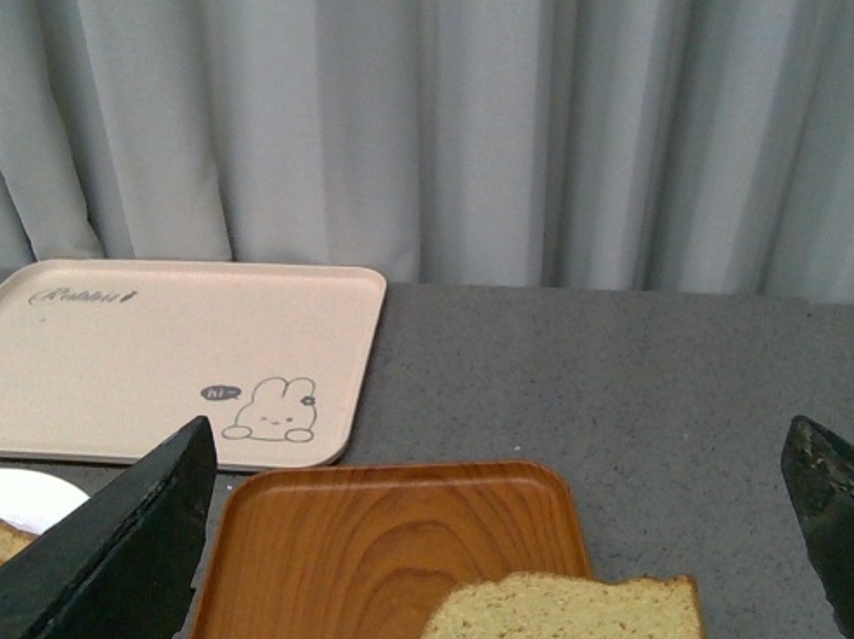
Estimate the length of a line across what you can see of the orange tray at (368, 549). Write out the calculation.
Actual size ~ 22.3 cm
Edges: (205, 581), (589, 568)
Size in pixels = sqrt((589 - 205)**2 + (581 - 568)**2) = 384 px
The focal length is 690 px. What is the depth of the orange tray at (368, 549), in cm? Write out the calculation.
Depth = focal length * actual size / size in pixels = 690 * 22.3 / 384 = 40.1 cm
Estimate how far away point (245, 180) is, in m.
0.657
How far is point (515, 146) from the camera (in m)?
0.620
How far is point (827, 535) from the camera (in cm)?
8.9
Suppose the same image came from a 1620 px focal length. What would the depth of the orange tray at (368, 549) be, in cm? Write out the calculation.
Depth = focal length * actual size / size in pixels = 1620 * 22.3 / 384 = 94.1 cm
